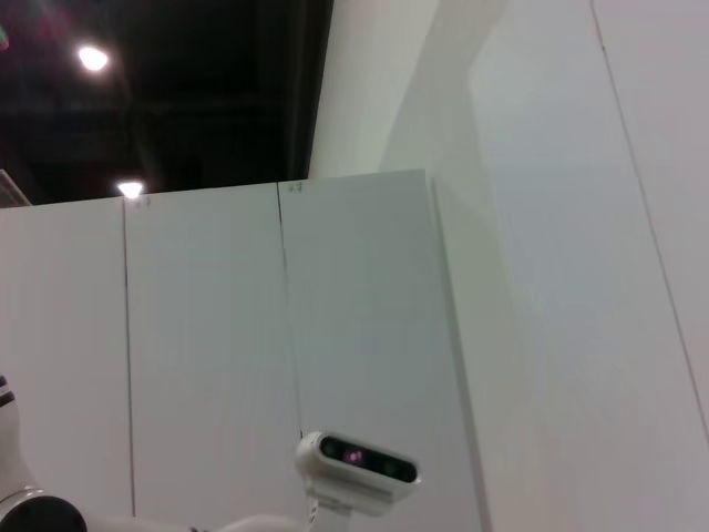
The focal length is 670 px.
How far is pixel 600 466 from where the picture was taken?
87.3cm

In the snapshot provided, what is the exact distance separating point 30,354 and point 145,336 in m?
0.255

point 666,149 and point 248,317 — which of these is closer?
point 666,149

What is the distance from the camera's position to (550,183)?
0.970 m

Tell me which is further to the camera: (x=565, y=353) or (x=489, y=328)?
(x=489, y=328)

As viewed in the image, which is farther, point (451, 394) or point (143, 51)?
point (143, 51)

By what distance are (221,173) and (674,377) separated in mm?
5266

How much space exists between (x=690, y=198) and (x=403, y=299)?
3.293 feet

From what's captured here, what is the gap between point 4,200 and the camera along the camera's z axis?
4421 millimetres

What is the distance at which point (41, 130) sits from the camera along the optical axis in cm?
485.6

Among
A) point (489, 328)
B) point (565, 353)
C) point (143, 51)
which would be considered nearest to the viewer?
point (565, 353)

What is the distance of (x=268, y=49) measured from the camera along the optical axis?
4443 millimetres

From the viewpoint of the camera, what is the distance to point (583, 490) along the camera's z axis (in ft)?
3.034

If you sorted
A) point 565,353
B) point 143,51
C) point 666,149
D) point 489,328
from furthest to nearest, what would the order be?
point 143,51
point 489,328
point 565,353
point 666,149

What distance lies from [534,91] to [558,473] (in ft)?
1.863

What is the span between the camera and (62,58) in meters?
4.308

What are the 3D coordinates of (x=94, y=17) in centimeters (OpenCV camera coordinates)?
(-160.6, -151.0, 406.8)

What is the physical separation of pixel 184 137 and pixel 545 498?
463.6cm

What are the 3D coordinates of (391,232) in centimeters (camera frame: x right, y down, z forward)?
(7.4, -9.2, 169.4)

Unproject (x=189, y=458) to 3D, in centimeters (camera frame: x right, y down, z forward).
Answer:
(-38.5, 42.4, 150.9)

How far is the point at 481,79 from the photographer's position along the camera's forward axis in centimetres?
122.1

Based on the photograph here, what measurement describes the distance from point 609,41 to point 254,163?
5.009 m

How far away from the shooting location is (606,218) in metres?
0.826
